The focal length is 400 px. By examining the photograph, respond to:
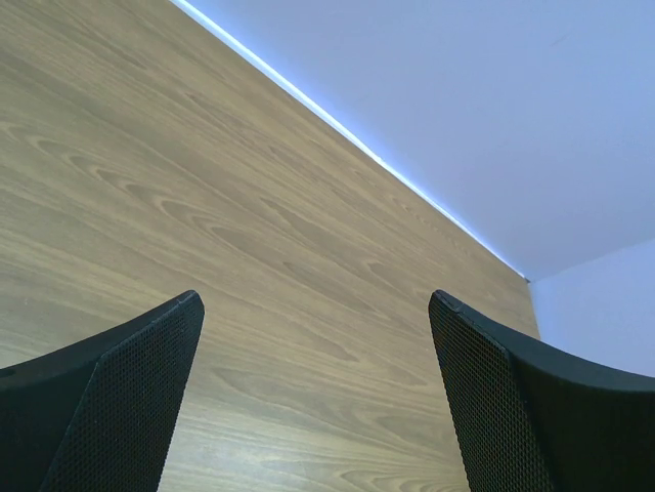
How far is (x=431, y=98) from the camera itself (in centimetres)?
65.3

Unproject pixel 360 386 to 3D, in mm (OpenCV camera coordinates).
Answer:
(37, 162, 479)

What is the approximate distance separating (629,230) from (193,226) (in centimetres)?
89.3

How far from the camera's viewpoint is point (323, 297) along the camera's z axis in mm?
500

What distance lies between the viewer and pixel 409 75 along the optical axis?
0.624m

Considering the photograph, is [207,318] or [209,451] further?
[207,318]

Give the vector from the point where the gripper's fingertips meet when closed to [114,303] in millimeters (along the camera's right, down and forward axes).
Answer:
(-175, 26, 185)

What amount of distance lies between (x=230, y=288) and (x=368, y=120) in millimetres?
424

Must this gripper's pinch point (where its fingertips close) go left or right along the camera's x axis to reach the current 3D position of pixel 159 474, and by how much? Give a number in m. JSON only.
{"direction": "left", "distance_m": 0.043}

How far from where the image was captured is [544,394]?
0.070 metres

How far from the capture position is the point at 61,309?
0.307 metres

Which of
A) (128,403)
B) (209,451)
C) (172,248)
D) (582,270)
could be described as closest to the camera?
(128,403)

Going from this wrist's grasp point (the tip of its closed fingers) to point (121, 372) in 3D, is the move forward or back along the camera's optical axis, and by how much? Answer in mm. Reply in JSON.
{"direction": "back", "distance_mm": 55}

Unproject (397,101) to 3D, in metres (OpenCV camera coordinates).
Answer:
(0.112, -0.247, 0.663)

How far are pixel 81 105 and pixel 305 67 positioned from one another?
1.147 feet

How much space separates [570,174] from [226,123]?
2.066 feet

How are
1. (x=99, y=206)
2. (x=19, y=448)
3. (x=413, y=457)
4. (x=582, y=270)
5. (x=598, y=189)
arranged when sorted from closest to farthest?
1. (x=19, y=448)
2. (x=99, y=206)
3. (x=413, y=457)
4. (x=598, y=189)
5. (x=582, y=270)

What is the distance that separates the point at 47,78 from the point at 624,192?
36.45 inches

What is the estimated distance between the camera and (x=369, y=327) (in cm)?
53.4

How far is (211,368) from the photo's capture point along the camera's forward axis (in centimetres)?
36.7

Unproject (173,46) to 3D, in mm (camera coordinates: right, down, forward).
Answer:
(-201, -262, 510)

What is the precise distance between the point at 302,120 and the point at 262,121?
88 mm

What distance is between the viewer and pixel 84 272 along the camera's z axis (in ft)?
1.079

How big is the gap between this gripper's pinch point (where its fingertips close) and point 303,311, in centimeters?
32.5

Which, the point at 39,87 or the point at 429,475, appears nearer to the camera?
the point at 39,87

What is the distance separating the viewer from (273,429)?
0.383 m

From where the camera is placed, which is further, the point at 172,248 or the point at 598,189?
the point at 598,189
